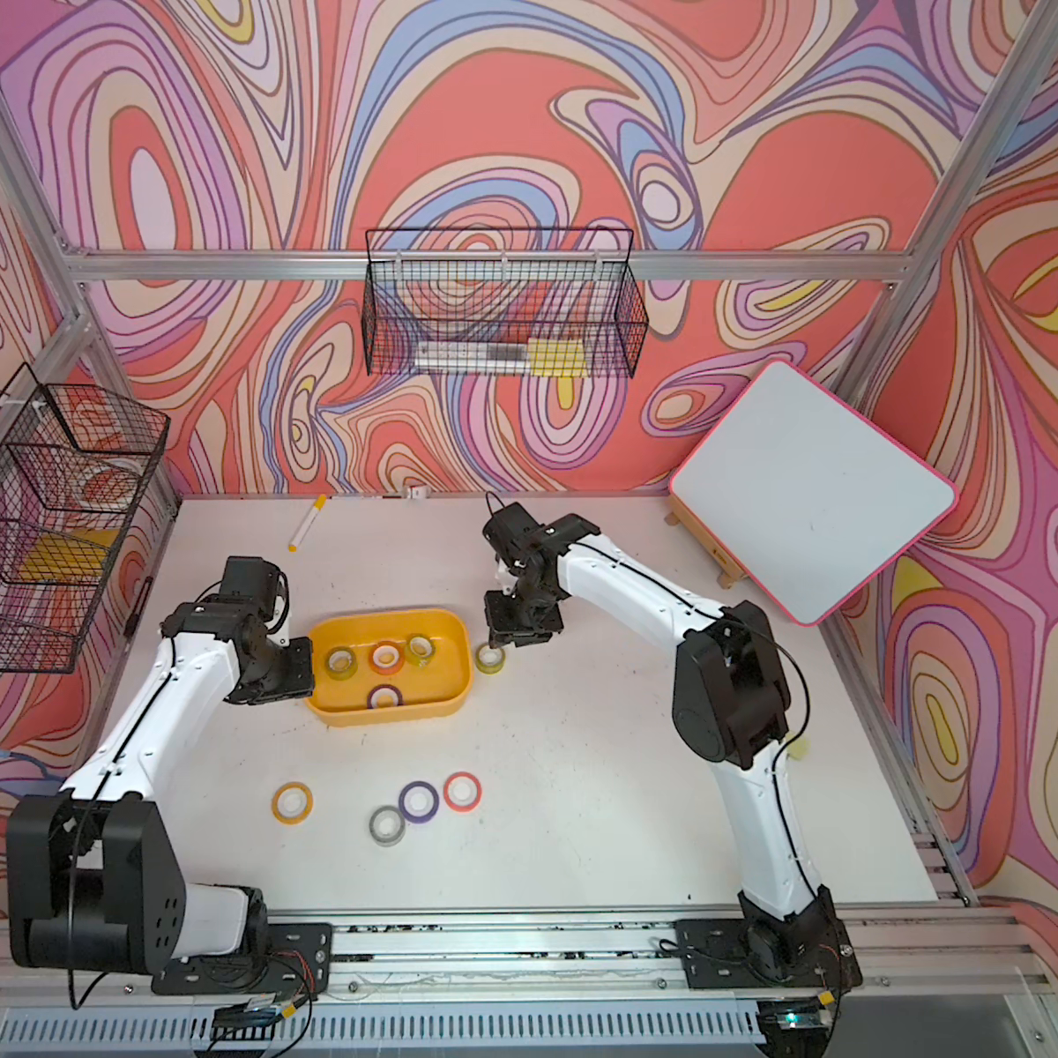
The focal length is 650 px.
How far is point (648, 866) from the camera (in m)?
0.821
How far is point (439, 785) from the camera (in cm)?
88.0
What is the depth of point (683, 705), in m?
0.590
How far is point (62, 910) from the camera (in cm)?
42.8
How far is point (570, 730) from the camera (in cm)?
93.4
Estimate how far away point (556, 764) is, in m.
0.903
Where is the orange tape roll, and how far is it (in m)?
(293, 802), 0.868 m
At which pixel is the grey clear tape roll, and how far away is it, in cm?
(386, 824), 84.5 cm
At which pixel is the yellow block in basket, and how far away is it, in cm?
(58, 557), 73.0 cm
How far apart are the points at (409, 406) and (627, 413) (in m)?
0.382
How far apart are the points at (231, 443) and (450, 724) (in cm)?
64.3
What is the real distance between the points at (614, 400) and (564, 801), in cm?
66.4
